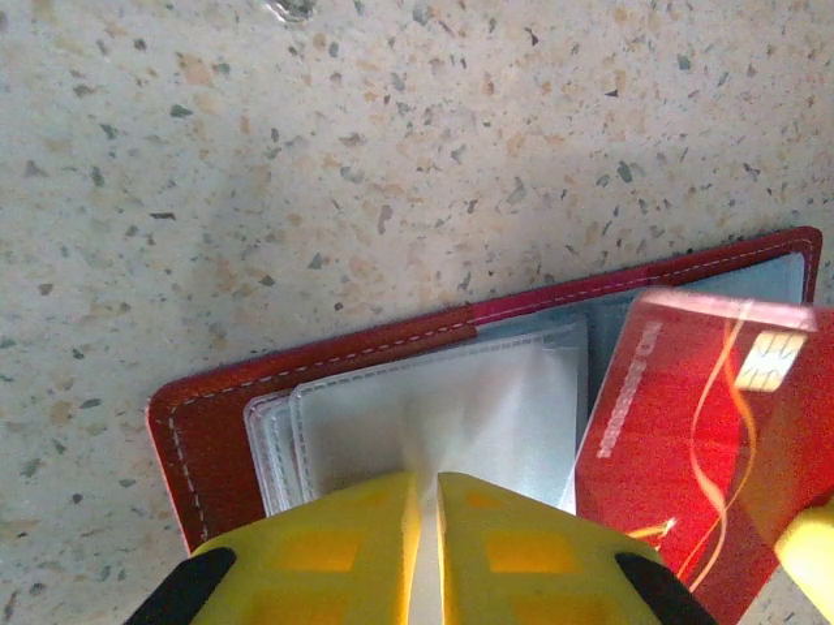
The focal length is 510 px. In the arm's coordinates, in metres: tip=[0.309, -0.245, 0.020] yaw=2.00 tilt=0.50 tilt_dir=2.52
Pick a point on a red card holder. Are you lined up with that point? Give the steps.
Red card holder: pixel (196, 413)
Spot straight below the gripper: (417, 490)
Gap right in the picture ≈ -0.037 m
Gap up in the picture ≈ 0.021 m
Picture right, in the arm's axes = (cos(yaw), sin(yaw)) = (cos(2.00), sin(2.00)) = (-0.416, 0.909)
Picture up, in the arm's axes = (-sin(yaw), cos(yaw)) = (-0.909, -0.416)
Move = gap right * picture right + gap up * picture up = -0.037 * (-0.416, 0.909) + 0.021 * (-0.909, -0.416) = (-0.004, -0.042) m
New position = tip + move = (0.309, -0.245) + (-0.004, -0.042) = (0.305, -0.287) m
Distance to move = sqrt((-0.004)^2 + (-0.042)^2) = 0.042 m
Lined up (within 0.02 m)? 0.042 >= 0.02, so no
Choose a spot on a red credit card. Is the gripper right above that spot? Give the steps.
Red credit card: pixel (708, 448)
Spot straight below the gripper: (417, 490)
Gap right in the picture ≈ 0.048 m
Gap up in the picture ≈ 0.009 m
Picture right, in the arm's axes = (cos(yaw), sin(yaw)) = (cos(2.00), sin(2.00)) = (-0.416, 0.909)
Picture up, in the arm's axes = (-sin(yaw), cos(yaw)) = (-0.909, -0.416)
Move = gap right * picture right + gap up * picture up = 0.048 * (-0.416, 0.909) + 0.009 * (-0.909, -0.416) = (-0.028, 0.040) m
New position = tip + move = (0.309, -0.245) + (-0.028, 0.040) = (0.281, -0.205) m
Distance to move = sqrt((-0.028)^2 + 0.040^2) = 0.049 m
Lined up (within 0.02 m)? 0.049 >= 0.02, so no
